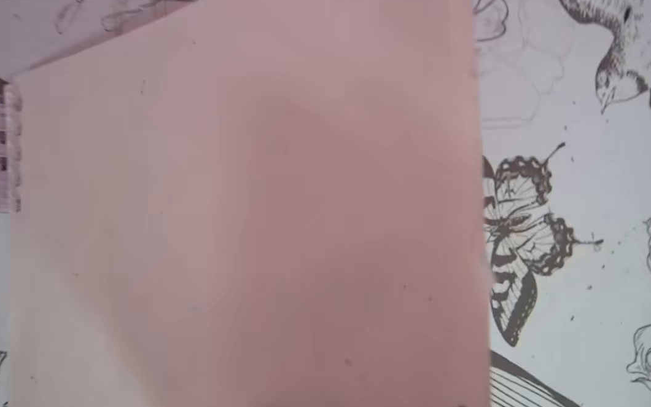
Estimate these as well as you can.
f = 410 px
[request] Range to pixel (524, 156) (meters)?
[reply] 0.198 metres
[request] Checking: how far is pixel (6, 106) from my camera right now (meters)?
[reply] 0.180 metres
[request] What distance is the white-coil notebook at (0, 152) from the camera at (meters)?
[reply] 0.178 metres
[request] Tell which is farther away: pixel (7, 272) or pixel (534, 84).
[reply] pixel (534, 84)
[request] Guess how far pixel (98, 40) is from the lens. In meters, please.
[reply] 0.186 metres
